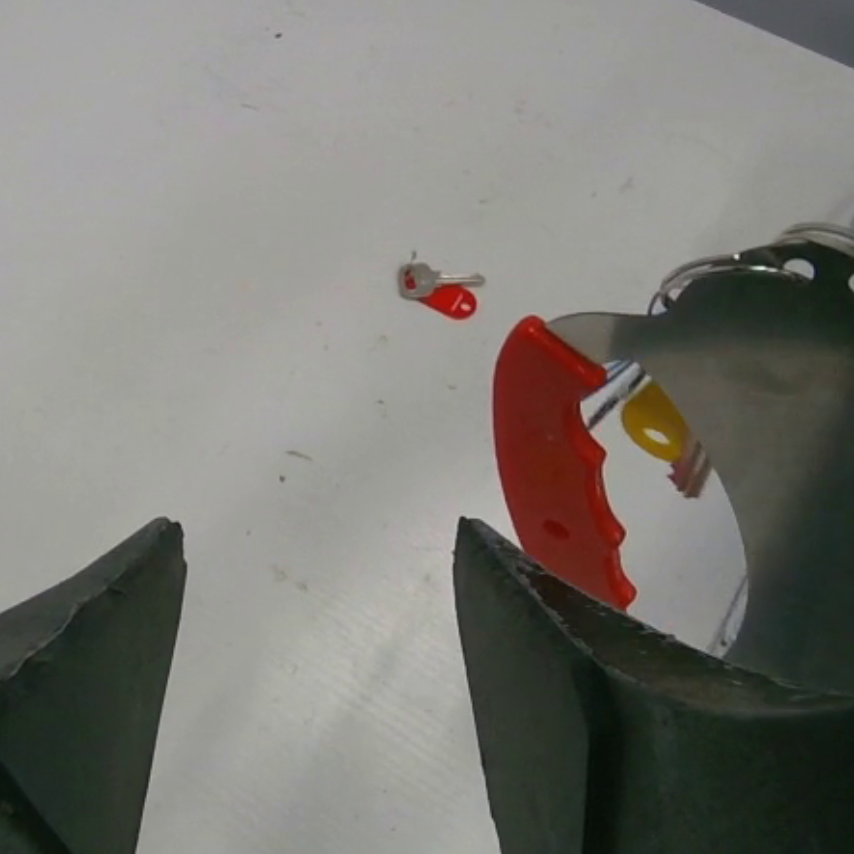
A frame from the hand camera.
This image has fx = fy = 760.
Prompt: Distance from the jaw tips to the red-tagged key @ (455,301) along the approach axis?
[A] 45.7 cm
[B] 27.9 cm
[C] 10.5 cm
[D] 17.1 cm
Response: B

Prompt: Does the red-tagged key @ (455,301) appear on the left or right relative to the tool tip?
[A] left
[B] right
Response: B

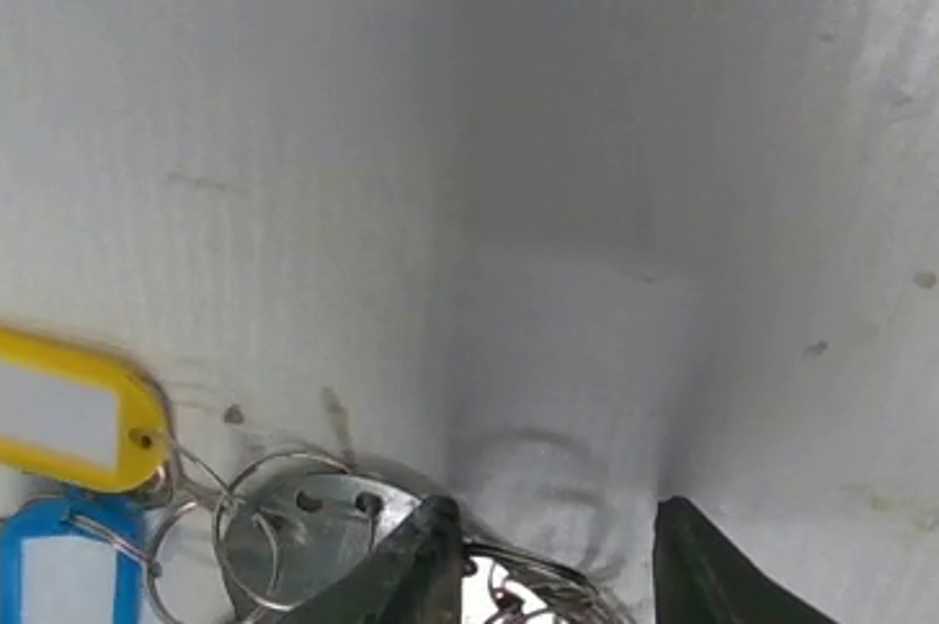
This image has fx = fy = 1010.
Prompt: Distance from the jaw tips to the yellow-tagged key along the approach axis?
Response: 1.4 cm.

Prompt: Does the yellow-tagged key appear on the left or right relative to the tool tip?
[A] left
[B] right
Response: A

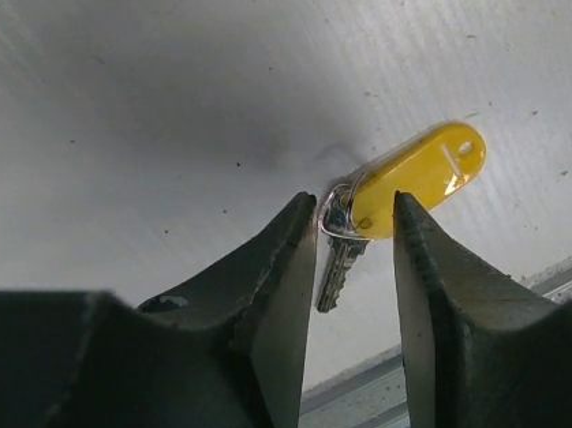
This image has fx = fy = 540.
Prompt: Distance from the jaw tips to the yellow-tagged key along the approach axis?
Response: 1.8 cm.

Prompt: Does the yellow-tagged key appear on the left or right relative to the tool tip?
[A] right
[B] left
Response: A

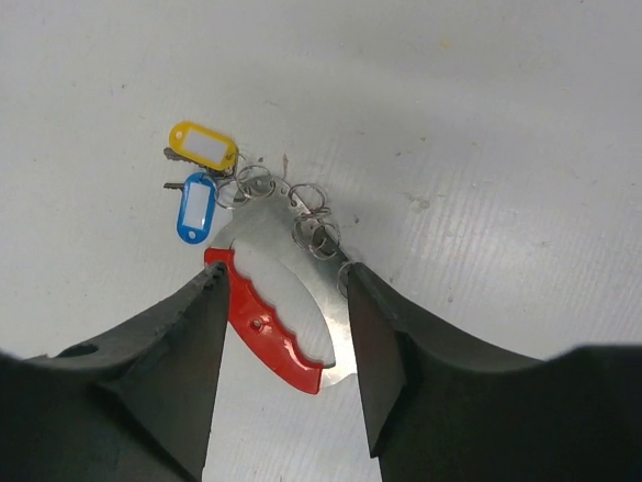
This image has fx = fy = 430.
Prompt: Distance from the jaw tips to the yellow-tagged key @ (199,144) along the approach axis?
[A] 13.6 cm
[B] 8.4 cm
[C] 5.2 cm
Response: A

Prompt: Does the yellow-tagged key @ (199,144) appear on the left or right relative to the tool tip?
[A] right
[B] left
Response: B

